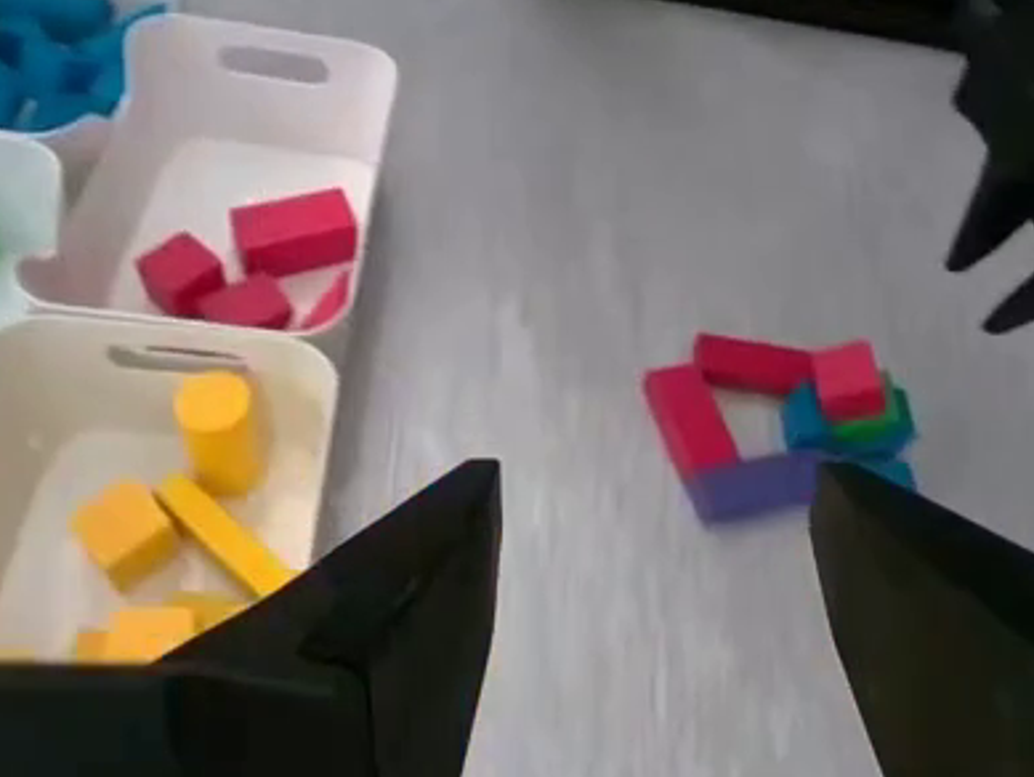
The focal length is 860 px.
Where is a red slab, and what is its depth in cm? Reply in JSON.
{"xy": [679, 389], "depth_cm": 45.3}
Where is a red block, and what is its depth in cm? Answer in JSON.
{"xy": [293, 230], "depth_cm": 44.6}
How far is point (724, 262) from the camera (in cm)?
53.7
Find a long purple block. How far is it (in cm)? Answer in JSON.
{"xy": [753, 488], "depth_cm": 43.0}
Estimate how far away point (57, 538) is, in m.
0.368
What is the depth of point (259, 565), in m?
0.351
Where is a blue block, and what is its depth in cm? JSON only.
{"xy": [70, 11], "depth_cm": 51.7}
